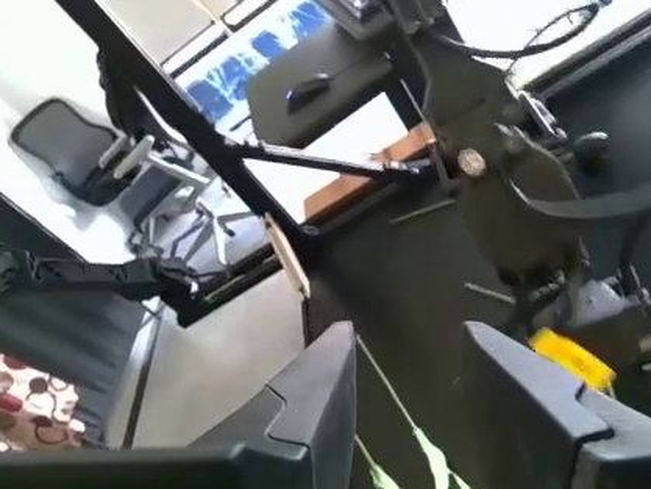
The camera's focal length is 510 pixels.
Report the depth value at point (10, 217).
Roughly 2606 mm

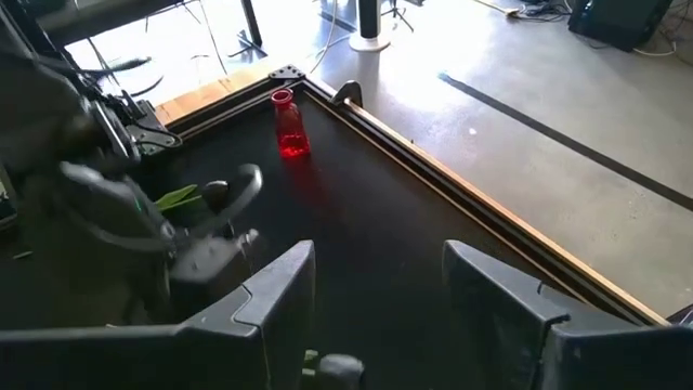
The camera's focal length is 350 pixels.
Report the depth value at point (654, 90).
Roughly 2038 mm

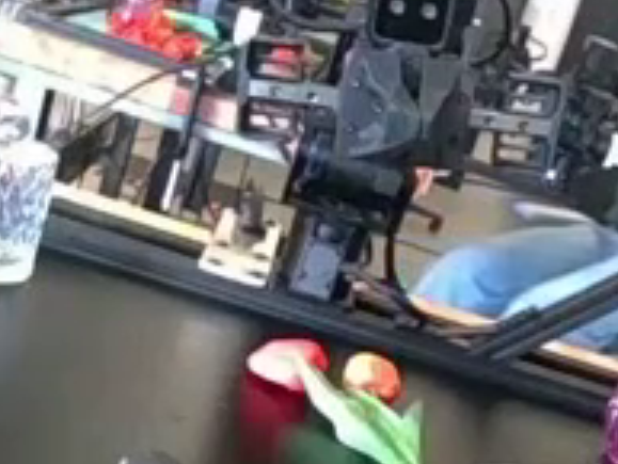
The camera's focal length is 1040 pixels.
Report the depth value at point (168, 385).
Roughly 591 mm

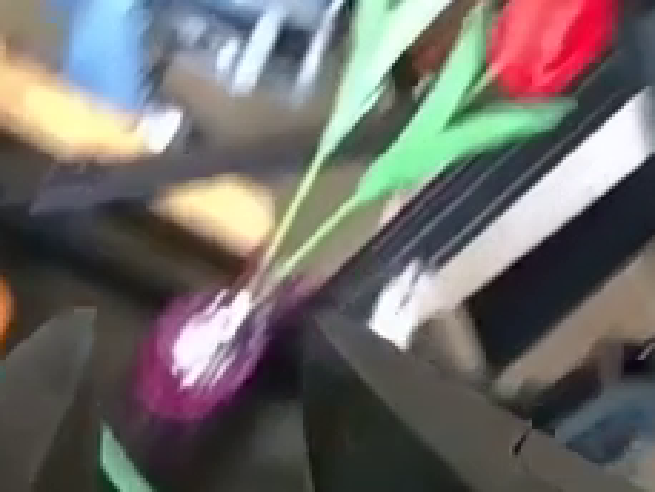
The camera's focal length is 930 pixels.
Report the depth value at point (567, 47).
Roughly 320 mm

